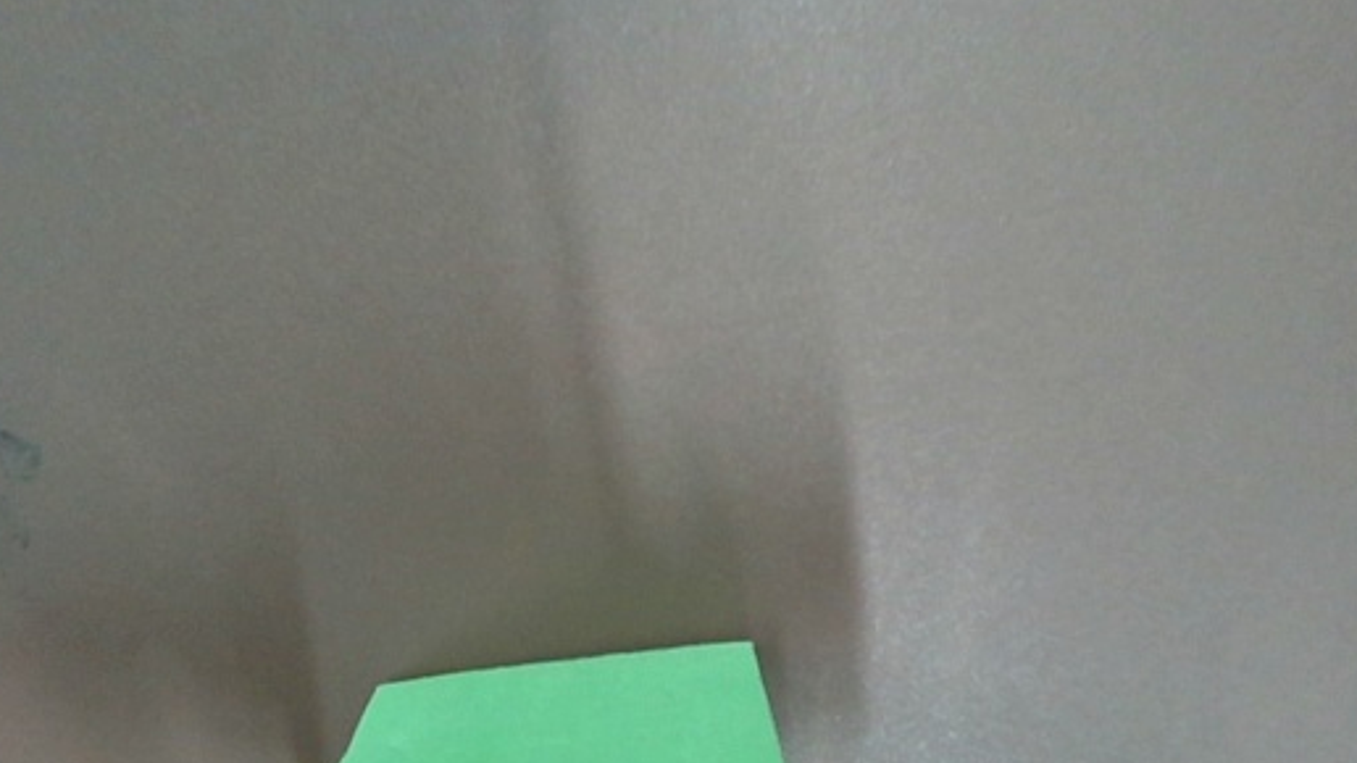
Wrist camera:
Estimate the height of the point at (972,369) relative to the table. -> 0.0 inches
